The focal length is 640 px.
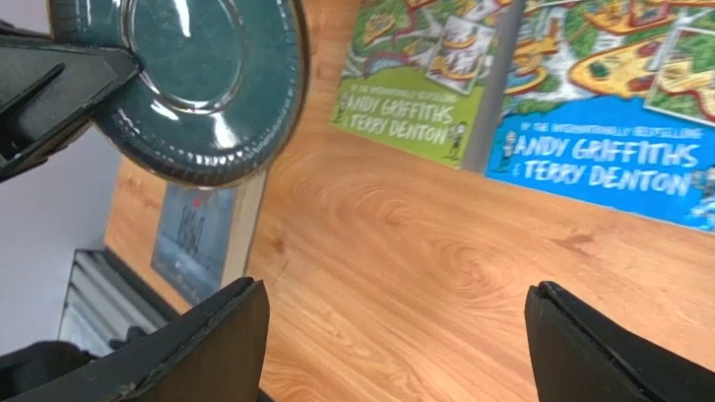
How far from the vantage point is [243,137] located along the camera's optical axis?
0.302 m

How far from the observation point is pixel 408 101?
394 millimetres

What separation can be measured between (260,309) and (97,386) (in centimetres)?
6.1

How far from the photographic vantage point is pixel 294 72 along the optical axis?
0.899ft

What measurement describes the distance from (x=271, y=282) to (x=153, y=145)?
217 mm

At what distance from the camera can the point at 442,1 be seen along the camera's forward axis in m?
0.382

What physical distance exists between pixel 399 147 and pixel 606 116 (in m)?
0.134

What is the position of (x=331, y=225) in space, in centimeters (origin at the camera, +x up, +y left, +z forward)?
(-1.8, 1.8, 47.6)

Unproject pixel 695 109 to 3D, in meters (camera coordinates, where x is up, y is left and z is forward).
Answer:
(0.039, -0.144, 0.262)

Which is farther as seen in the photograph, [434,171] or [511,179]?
[434,171]

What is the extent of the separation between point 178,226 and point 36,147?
0.295 meters

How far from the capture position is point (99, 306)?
0.771 meters

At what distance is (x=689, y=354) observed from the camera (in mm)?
278

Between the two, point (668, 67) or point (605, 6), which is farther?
point (605, 6)

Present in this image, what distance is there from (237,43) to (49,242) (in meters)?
0.652

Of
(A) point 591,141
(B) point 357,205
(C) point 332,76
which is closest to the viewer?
(A) point 591,141

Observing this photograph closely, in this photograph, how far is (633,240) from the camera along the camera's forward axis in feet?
0.995

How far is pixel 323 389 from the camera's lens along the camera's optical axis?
461 mm

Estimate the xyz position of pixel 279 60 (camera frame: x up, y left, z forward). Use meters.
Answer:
(0.060, 0.033, 0.277)

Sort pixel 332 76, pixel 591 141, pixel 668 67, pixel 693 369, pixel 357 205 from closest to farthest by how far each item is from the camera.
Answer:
pixel 693 369, pixel 668 67, pixel 591 141, pixel 357 205, pixel 332 76

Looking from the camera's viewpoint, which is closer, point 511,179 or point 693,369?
point 693,369

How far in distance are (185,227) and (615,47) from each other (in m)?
0.425

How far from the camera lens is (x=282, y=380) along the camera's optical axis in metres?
0.499
